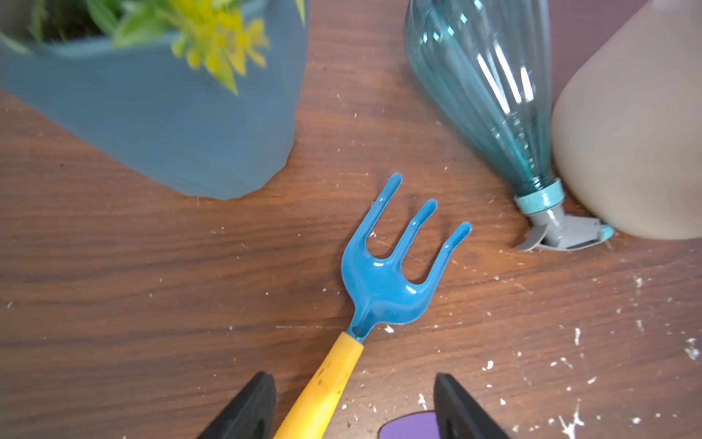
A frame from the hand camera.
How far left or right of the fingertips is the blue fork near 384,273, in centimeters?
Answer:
right: 2.4
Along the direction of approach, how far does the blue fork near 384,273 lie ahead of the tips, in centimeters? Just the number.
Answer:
8.6
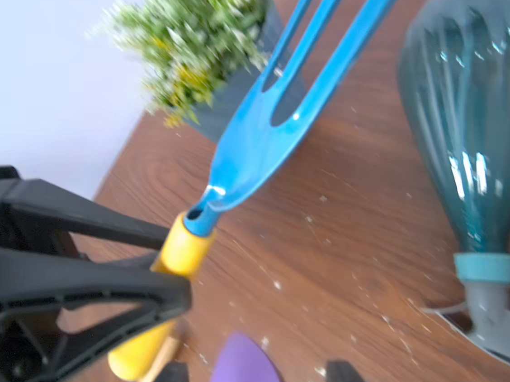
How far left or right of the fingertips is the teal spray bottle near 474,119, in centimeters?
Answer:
right: 13.9
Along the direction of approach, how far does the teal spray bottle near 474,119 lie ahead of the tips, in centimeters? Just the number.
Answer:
12.9
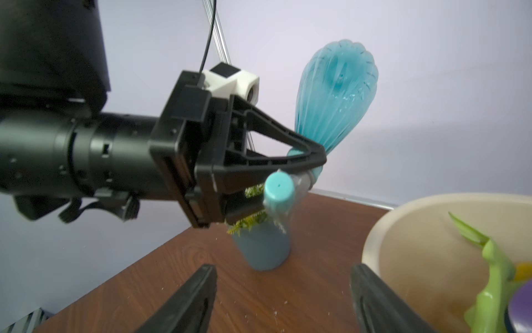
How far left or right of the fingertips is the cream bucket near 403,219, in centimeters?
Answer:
right: 13.4
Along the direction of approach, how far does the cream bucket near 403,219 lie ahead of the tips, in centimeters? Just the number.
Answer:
9.5
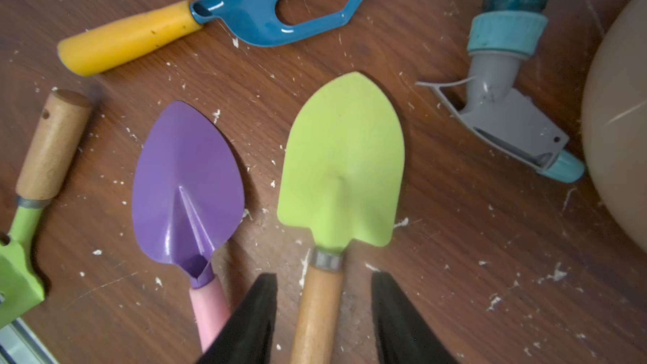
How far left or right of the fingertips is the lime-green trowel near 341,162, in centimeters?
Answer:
right: 1.5
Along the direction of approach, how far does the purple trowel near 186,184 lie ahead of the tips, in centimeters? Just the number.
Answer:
8.1
